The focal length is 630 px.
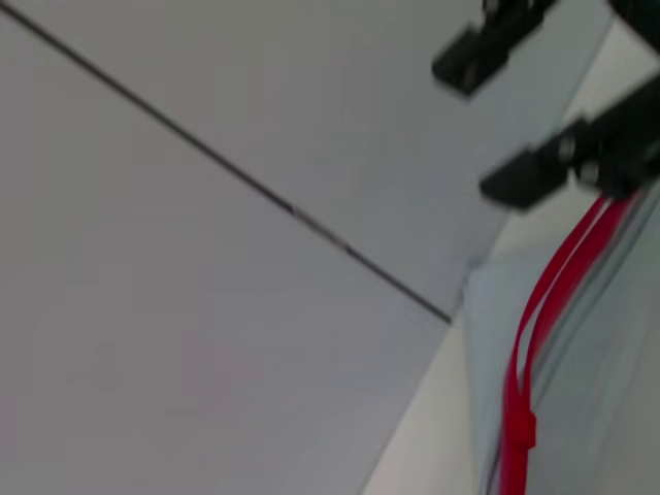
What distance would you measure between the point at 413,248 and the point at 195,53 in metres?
0.19

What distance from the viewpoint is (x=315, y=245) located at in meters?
0.37

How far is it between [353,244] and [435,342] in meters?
0.11

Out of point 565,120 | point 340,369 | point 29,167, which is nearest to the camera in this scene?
point 29,167

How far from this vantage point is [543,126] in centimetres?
44.8

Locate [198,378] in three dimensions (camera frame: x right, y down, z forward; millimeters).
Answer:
(-70, 72, 352)

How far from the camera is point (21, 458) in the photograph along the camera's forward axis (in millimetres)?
308

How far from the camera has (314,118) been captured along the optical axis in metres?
0.35

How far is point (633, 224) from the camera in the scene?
37.5 cm

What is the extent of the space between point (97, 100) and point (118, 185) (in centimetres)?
4.1

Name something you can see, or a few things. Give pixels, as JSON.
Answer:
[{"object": "slider", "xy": [519, 427]}]

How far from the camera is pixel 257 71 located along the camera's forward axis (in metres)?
0.32

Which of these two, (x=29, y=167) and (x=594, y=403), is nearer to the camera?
(x=29, y=167)

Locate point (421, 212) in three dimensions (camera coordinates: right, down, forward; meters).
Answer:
(0.063, -0.024, 0.407)

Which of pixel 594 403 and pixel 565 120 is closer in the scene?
pixel 594 403

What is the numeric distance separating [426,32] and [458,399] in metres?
0.23

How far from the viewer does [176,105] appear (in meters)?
0.31

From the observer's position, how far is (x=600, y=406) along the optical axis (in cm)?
34.6
